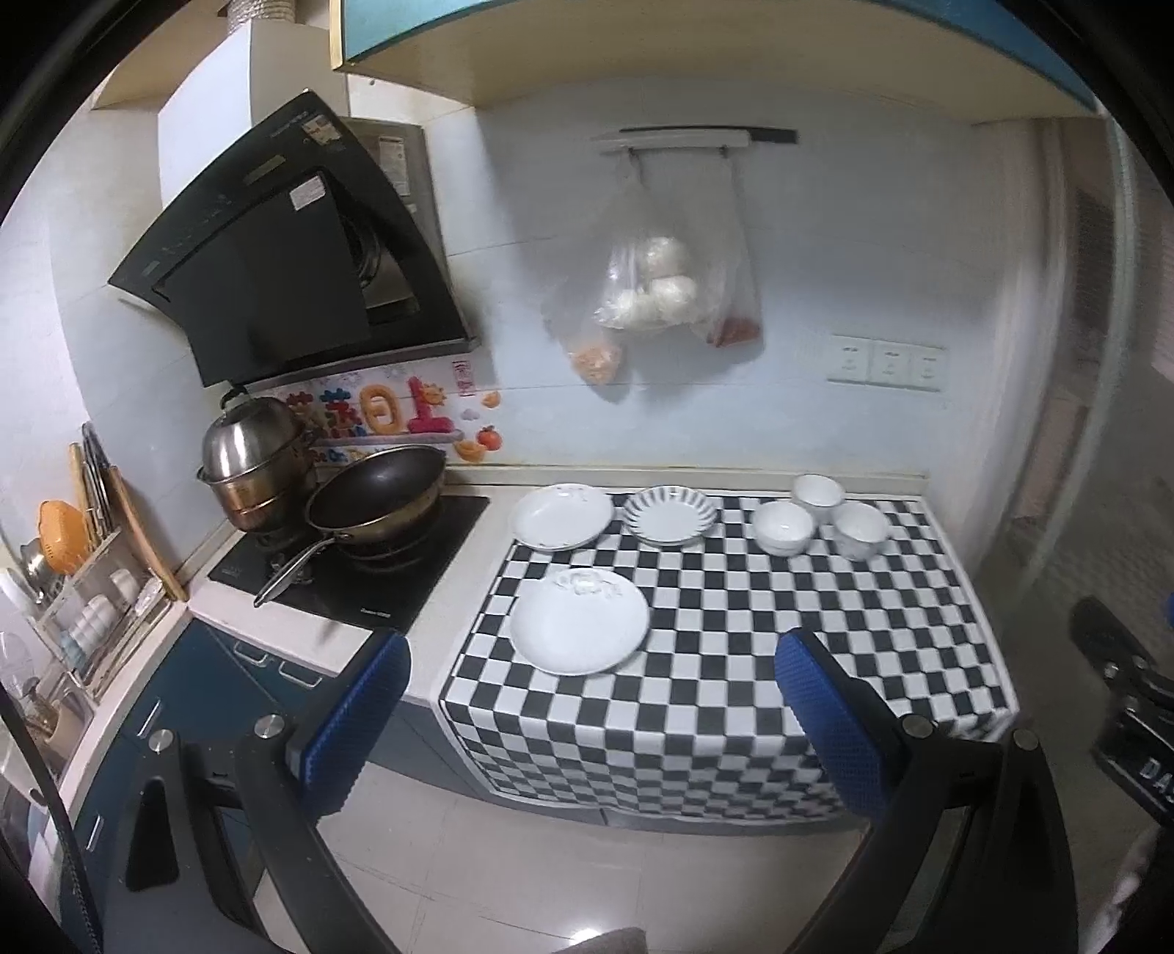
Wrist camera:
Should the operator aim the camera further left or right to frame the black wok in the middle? left
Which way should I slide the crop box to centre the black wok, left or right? left
